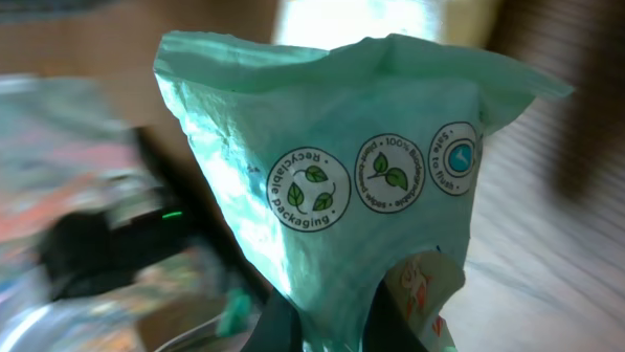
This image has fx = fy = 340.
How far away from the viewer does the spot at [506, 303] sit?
about 16.3 cm
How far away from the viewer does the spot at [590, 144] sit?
about 12.1 cm
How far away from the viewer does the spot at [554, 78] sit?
about 12.2 cm
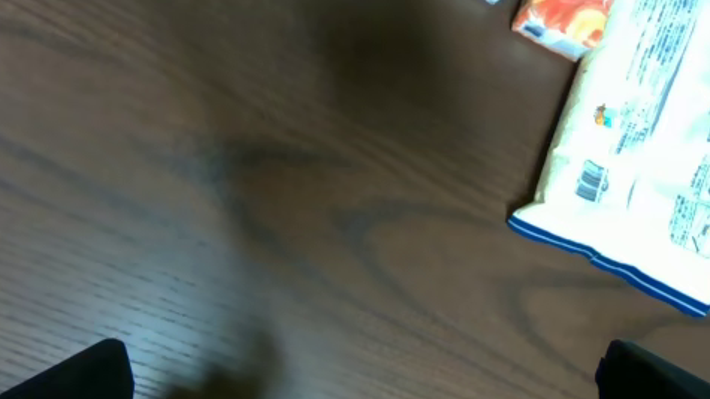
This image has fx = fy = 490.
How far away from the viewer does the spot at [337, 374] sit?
about 28.7 cm
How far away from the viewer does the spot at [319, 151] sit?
about 29.2 cm
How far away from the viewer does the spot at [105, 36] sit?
about 27.0 cm
